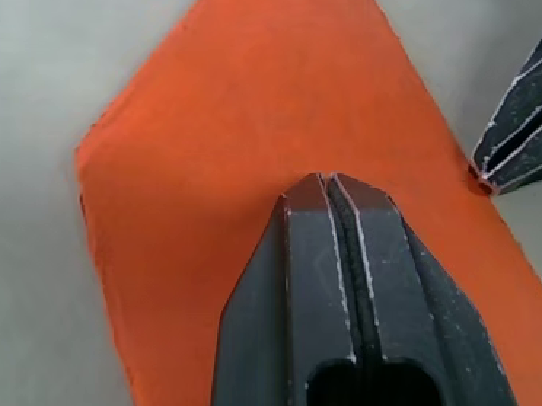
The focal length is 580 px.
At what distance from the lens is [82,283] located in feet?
0.315

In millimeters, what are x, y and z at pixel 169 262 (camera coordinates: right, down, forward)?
(-16, 10, 95)

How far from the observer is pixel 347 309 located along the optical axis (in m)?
0.063

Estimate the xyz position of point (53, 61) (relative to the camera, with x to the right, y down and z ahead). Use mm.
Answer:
(-45, -29, 117)

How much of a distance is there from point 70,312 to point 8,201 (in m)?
0.025

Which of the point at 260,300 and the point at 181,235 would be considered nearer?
the point at 260,300

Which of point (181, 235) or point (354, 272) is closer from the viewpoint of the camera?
point (354, 272)

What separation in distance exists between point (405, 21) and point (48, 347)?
102 mm

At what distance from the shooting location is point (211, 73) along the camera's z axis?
0.111 meters

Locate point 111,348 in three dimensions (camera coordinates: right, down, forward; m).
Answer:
(-0.025, 0.022, 0.091)

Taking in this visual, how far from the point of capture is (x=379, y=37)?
0.126 meters

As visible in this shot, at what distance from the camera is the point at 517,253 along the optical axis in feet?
0.359

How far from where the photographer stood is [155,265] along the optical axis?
94 millimetres

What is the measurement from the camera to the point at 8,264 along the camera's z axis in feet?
0.323

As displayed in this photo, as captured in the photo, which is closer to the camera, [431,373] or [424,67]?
[431,373]

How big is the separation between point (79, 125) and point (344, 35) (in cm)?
5.8

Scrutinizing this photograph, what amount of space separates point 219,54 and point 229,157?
0.90 inches

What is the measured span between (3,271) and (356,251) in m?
0.062

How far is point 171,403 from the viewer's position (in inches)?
3.47

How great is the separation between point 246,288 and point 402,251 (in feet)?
0.063

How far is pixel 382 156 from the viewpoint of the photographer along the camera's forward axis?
0.110 m
